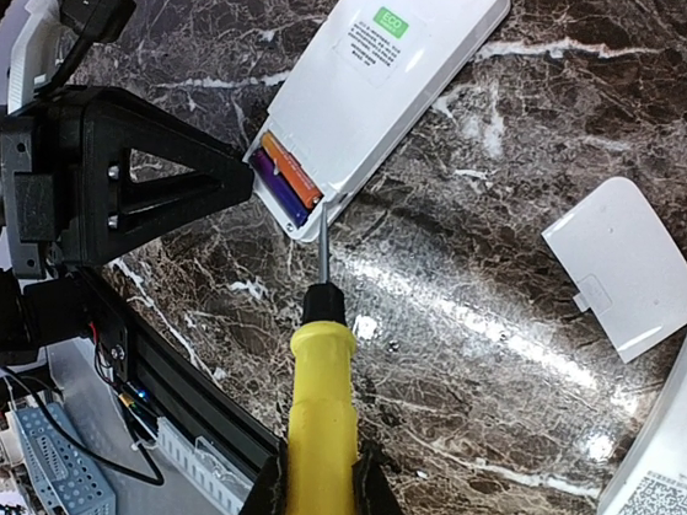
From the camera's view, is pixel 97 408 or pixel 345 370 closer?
pixel 345 370

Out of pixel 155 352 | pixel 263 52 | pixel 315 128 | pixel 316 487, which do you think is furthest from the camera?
pixel 155 352

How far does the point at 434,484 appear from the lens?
0.588 ft

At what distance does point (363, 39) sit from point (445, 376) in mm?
138

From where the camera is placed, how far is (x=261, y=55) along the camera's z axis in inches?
7.75

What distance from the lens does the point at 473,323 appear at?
6.23 inches

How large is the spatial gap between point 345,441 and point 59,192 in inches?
5.02

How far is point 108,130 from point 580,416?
209 mm

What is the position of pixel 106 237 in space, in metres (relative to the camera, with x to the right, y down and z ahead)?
(-0.096, -0.008, 0.153)

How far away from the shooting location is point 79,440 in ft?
1.662

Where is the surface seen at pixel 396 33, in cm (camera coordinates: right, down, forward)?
(2.0, -8.1, 13.7)

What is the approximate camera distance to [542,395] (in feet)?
0.477

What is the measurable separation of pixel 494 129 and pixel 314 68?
7.6cm

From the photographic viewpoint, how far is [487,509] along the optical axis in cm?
16.5

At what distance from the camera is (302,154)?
17.2 centimetres

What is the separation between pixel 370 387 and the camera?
192 millimetres

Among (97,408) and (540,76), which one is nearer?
(540,76)

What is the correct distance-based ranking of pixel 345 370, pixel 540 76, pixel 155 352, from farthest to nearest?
1. pixel 155 352
2. pixel 540 76
3. pixel 345 370

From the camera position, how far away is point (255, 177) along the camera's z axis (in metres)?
0.195

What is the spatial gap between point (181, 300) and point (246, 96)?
0.144 metres

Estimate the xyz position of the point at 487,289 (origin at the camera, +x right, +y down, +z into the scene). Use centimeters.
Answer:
(5.5, 1.2, 15.3)

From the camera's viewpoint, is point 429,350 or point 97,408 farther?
point 97,408
